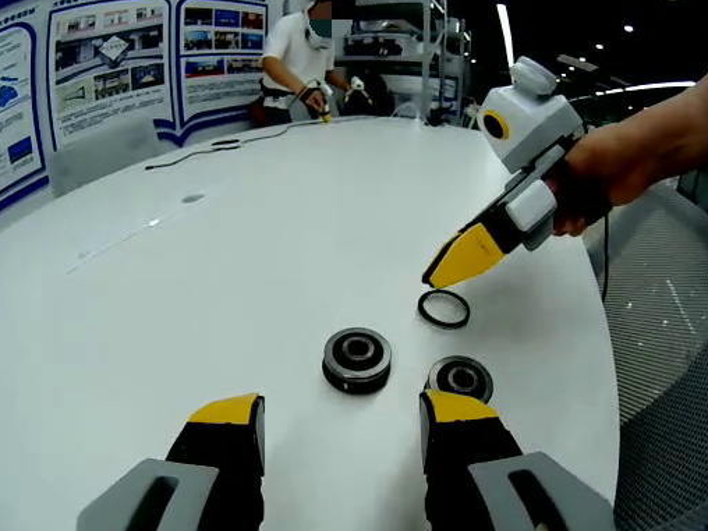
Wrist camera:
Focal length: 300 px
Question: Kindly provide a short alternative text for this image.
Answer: Handheld grippers at a white table

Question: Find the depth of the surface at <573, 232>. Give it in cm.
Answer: Around 20.1 cm

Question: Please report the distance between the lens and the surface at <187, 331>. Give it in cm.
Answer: Around 20.3 cm

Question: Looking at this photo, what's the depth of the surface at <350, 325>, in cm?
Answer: Around 22.0 cm

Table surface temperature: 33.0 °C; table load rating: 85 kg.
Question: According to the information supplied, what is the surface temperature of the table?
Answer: The surface temperature of the table is given as 33.0 °C.

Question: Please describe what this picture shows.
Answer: The picture shows a white table bearing two round metallic parts and a thin dark ring, with gripper fingers in the foreground, a hand holding a yellow-tipped device at the right, and a person working in the background.

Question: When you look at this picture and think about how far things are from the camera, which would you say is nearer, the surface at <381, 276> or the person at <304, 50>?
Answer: The surface at <381, 276>

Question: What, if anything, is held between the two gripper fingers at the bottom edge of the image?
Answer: Nothing is held between the two gripper fingers.

